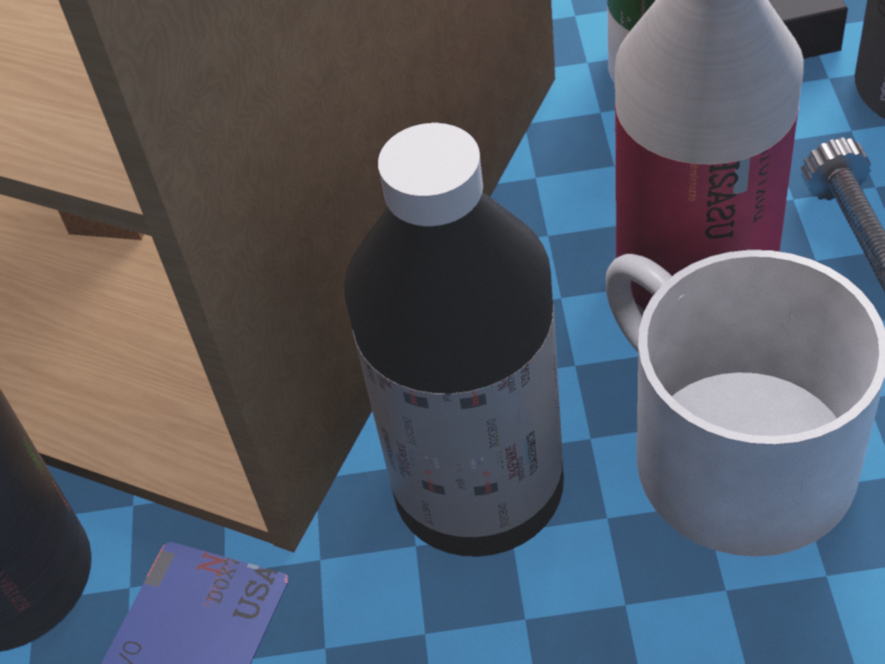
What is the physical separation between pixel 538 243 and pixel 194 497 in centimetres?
18.5

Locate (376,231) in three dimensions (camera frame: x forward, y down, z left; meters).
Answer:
(0.434, -0.032, 0.021)

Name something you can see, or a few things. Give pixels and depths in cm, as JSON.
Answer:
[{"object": "bottle", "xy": [458, 350], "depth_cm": 42.9}]

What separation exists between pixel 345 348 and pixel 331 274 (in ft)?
0.133

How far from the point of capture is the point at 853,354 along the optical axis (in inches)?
20.03

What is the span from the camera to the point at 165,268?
410 millimetres

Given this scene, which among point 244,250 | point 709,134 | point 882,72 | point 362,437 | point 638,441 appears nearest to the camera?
point 244,250

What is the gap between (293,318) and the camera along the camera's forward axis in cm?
48.0

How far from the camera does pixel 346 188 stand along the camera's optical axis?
0.493 meters

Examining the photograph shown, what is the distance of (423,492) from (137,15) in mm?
215

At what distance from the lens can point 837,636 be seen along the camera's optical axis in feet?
1.614

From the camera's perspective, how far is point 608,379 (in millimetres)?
572

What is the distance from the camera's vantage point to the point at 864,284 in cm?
58.8

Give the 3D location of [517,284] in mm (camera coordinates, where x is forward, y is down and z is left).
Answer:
(431, -15, -23)

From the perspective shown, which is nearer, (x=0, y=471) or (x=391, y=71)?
(x=0, y=471)

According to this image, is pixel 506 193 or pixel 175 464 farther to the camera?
pixel 506 193

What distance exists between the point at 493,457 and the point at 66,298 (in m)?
0.240

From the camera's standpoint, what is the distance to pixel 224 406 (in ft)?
1.522
